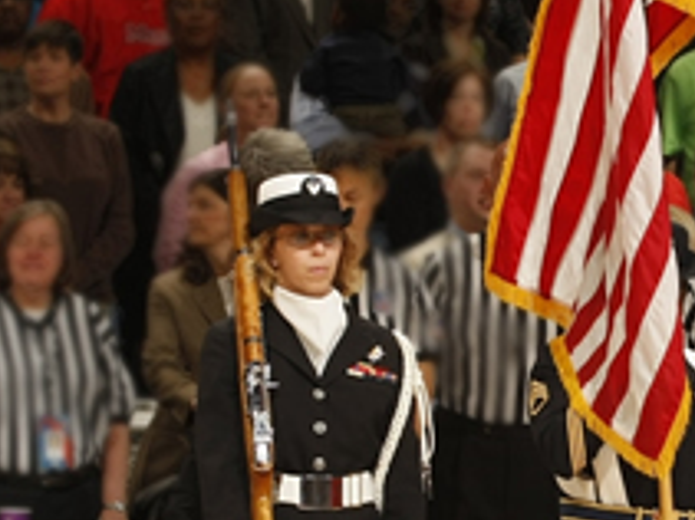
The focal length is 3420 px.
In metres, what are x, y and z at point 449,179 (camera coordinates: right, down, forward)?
(0.39, -0.31, 13.04)

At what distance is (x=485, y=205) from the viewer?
10904mm

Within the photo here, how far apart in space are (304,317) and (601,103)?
1.00m

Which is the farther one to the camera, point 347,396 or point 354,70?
point 354,70

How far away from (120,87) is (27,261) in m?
2.95

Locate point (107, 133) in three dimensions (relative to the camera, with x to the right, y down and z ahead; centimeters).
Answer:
(-97, -51, 1381)

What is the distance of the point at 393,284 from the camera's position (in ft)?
37.2

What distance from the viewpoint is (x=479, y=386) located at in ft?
34.2

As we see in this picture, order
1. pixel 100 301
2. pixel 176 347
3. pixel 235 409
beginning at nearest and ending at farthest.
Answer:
pixel 235 409 < pixel 176 347 < pixel 100 301

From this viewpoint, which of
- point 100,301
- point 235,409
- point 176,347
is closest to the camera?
point 235,409

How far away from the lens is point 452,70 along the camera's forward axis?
13737 mm

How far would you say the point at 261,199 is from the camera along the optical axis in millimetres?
9207

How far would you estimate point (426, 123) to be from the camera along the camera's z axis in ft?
47.2

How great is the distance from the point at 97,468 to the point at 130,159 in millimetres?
2982

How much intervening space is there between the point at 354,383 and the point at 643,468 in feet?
2.86

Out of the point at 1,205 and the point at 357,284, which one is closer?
the point at 357,284

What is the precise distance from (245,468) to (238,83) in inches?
187

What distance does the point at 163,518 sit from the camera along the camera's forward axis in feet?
35.0

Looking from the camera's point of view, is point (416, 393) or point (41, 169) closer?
point (416, 393)

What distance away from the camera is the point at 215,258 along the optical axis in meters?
11.6

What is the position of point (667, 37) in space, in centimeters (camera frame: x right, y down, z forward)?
(89, -62, 945)

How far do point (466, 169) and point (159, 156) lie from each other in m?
2.56

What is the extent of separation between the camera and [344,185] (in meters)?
10.8
